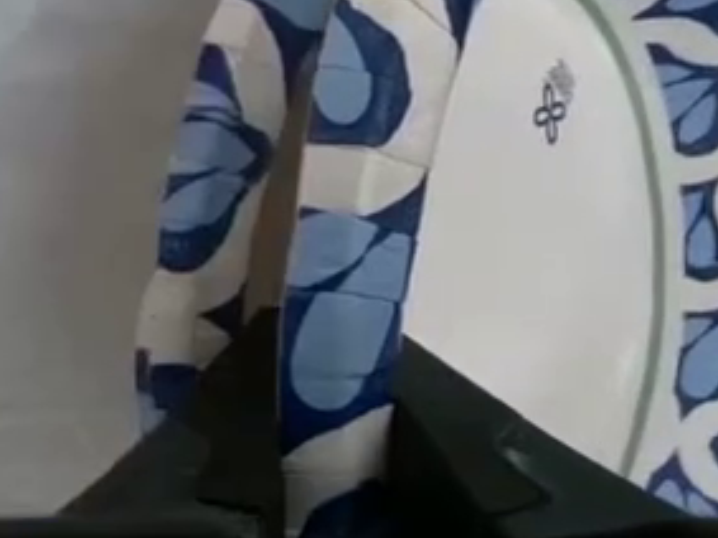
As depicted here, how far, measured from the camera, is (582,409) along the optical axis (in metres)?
0.192

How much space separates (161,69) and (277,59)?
74 mm

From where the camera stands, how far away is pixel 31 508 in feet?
0.502

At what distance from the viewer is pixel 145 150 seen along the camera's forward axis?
0.163m

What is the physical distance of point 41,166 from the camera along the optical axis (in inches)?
5.85

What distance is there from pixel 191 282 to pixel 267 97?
0.024 meters

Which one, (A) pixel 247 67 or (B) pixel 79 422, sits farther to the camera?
(B) pixel 79 422

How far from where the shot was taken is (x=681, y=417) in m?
0.206

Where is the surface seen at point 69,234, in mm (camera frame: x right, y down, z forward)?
(-56, -7, 154)

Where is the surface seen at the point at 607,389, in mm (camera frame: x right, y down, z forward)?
(55, 27, 198)

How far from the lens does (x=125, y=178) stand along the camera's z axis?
0.161 metres

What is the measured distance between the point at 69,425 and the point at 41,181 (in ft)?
0.157

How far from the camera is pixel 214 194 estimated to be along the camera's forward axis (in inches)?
3.86

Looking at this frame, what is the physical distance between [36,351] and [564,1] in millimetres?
126

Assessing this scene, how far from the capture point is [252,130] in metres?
0.098

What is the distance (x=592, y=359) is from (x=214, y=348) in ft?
0.383

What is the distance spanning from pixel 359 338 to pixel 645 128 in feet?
0.450

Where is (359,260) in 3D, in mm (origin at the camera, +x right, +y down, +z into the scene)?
(0, -1, 78)

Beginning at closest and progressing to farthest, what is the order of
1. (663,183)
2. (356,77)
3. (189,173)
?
1. (356,77)
2. (189,173)
3. (663,183)

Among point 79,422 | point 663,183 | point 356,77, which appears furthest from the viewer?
point 663,183

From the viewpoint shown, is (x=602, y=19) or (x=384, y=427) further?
(x=602, y=19)

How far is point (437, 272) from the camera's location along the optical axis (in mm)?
157

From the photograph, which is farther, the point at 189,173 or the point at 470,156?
the point at 470,156
